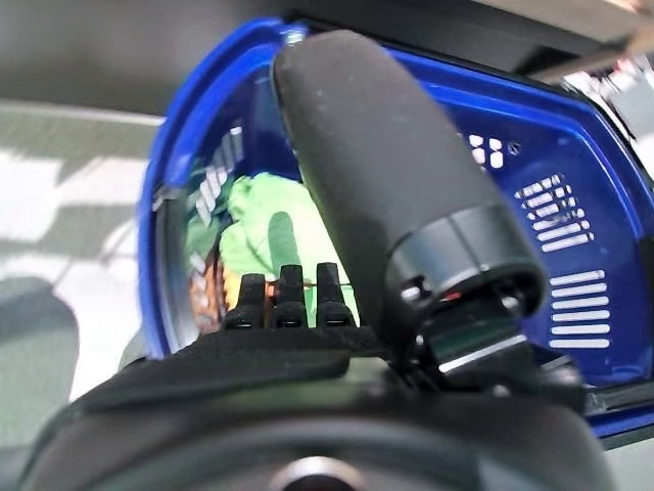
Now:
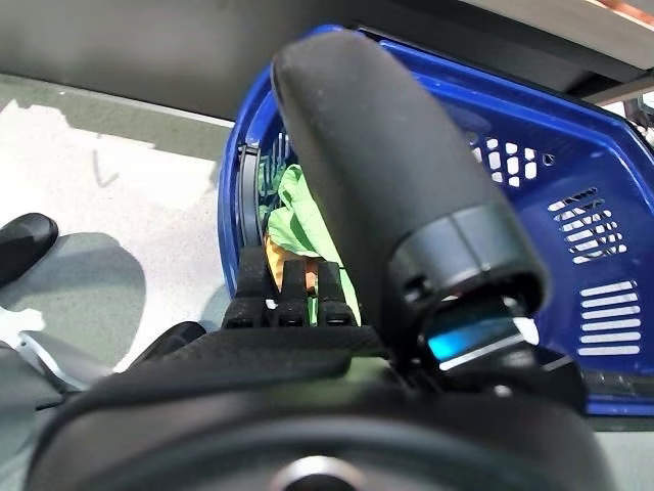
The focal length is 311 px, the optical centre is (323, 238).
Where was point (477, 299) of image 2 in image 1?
on the gripper
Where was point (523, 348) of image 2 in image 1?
on the gripper
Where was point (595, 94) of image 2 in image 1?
[551, 69]
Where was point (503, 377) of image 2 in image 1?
on the gripper
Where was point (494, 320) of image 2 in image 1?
on the gripper
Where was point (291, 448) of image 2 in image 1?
on the gripper
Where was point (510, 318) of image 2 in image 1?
on the gripper
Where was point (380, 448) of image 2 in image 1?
on the gripper
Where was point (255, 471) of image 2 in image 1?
on the gripper
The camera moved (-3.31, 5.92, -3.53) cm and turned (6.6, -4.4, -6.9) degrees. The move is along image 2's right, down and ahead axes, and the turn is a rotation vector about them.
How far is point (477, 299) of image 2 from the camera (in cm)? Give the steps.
Same point in image 1: it moves with the camera, so can't triangulate
Depth: about 6.0 cm
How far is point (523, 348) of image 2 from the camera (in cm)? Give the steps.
Same point in image 1: it moves with the camera, so can't triangulate
Depth: about 5.6 cm
